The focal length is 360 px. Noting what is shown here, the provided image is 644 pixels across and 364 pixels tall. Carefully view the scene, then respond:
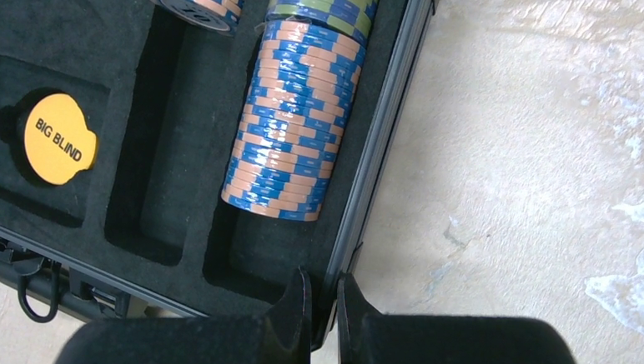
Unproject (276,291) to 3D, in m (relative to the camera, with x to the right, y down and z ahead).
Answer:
(-0.020, 0.048, 0.157)

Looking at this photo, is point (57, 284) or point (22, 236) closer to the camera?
point (22, 236)

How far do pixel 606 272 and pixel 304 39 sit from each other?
167 mm

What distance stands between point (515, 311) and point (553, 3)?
0.478 ft

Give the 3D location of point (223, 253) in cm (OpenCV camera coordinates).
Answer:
(-4.4, 3.2, 16.2)

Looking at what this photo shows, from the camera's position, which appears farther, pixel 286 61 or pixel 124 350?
pixel 286 61

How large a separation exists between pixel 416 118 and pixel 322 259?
0.289 feet

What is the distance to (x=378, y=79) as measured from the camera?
0.128 metres

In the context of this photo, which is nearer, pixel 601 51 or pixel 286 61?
pixel 286 61

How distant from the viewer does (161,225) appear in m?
0.179

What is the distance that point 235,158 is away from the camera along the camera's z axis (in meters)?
0.132

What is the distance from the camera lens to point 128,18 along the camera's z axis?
0.160 m

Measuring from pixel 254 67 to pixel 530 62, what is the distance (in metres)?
0.126

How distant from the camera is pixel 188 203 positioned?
0.577 ft

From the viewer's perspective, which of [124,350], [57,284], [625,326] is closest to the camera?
[124,350]

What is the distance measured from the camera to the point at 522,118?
0.168 meters

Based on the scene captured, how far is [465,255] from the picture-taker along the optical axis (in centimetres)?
17.5

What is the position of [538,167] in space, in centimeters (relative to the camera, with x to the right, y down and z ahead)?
(10.2, -0.7, 16.6)

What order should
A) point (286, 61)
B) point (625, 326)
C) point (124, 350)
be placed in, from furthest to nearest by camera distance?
point (625, 326)
point (286, 61)
point (124, 350)

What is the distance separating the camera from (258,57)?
13.0 centimetres

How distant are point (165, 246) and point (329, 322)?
0.088 metres

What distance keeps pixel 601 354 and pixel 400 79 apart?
110 millimetres

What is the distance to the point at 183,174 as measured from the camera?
0.176 meters
